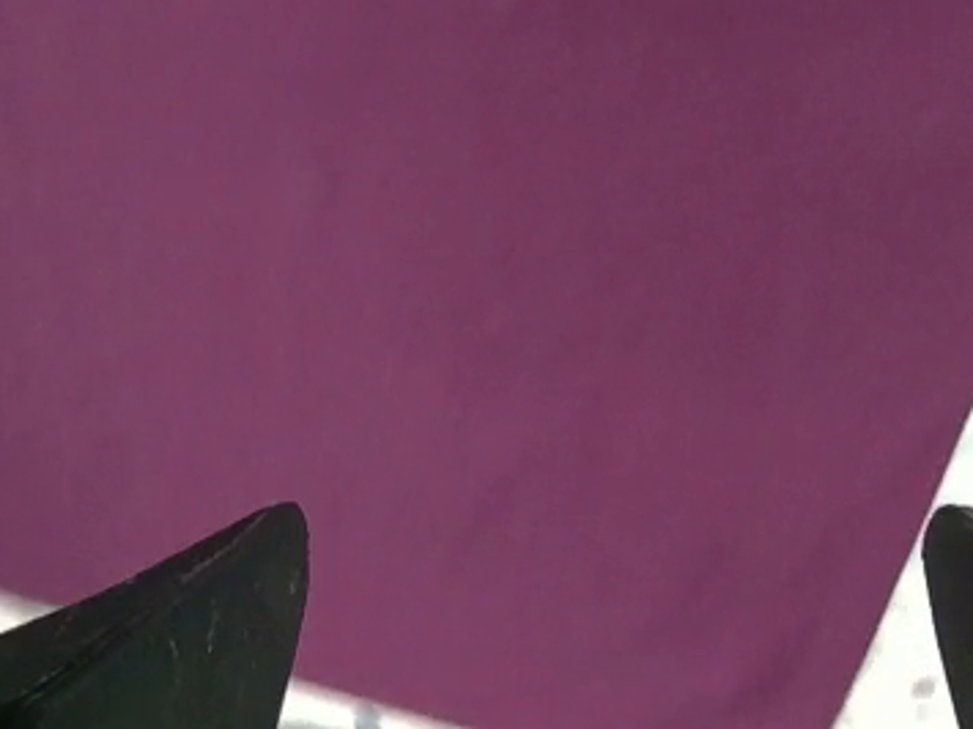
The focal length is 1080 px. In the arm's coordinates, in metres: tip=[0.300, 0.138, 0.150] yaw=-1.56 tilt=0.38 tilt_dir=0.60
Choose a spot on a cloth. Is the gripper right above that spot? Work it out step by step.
Cloth: at (508, 146)
Spot straight below the gripper: (742, 184)
Gap right in the picture ≈ -0.059 m
Gap up in the picture ≈ 0.007 m
Picture right, in the arm's axes = (cos(yaw), sin(yaw)) = (cos(-1.56), sin(-1.56)) = (0.011, -1.000)
Picture up, in the arm's axes = (-sin(yaw), cos(yaw)) = (1.000, 0.011)
Move = gap right · picture right + gap up · picture up = -0.059 · (0.011, -1.000) + 0.007 · (1.000, 0.011) = (0.006, 0.059) m
New position = tip + move = (0.300, 0.138) + (0.006, 0.059) = (0.306, 0.197) m
Length of the move = √(0.006² + 0.059²) = 0.059 m
Lined up (within 0.02 m)? 0.059 ≥ 0.02, so no
